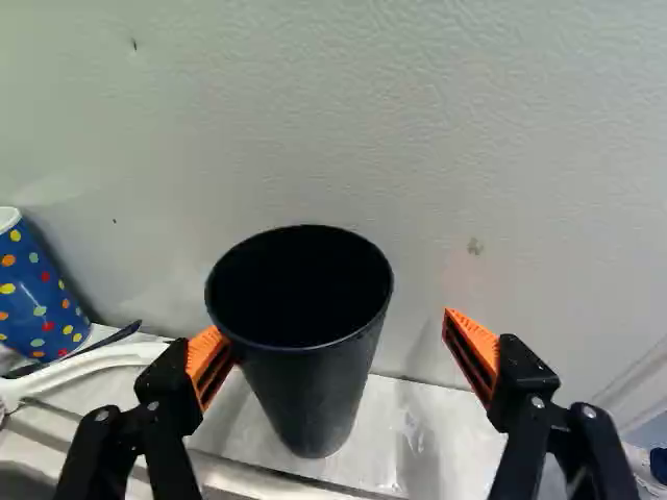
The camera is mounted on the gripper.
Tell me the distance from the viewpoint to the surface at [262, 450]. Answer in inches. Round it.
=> 8 inches.
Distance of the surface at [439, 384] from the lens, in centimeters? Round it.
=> 25 centimeters.
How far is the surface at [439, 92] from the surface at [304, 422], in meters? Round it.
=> 0.18 meters.
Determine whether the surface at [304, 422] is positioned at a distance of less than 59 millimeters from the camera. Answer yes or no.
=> No.
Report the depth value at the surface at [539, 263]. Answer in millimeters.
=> 152 millimeters.
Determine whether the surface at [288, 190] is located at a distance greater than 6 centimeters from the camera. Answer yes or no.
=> Yes.
